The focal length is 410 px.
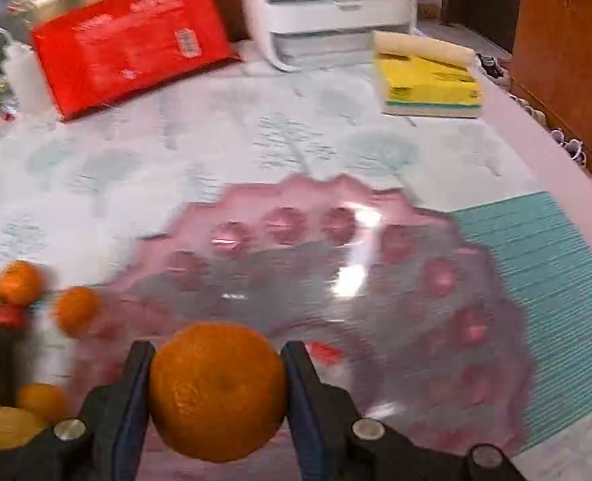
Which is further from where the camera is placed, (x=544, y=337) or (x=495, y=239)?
(x=495, y=239)

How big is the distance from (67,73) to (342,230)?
0.457 m

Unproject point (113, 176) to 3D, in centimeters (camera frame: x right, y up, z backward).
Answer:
(-21.0, 7.5, -43.7)

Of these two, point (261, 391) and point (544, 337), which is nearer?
point (261, 391)

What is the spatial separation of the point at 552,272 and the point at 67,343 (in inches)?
17.41

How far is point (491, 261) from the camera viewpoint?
26.0 centimetres

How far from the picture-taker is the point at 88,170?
0.447 m

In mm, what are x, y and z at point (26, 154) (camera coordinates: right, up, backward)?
(-378, 127, -482)

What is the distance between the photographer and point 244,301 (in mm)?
306

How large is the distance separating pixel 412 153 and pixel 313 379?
397mm

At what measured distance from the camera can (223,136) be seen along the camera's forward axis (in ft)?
1.572

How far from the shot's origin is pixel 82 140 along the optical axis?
49.4 cm

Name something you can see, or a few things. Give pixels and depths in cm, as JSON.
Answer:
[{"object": "pink plate", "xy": [384, 267], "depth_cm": 30.4}]

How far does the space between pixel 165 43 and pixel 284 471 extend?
0.563 m

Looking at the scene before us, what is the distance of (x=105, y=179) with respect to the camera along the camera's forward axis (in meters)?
0.433

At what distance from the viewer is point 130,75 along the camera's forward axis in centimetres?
52.4

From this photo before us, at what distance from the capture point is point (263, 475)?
0.725 ft

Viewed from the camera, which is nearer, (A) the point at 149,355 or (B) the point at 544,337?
(A) the point at 149,355
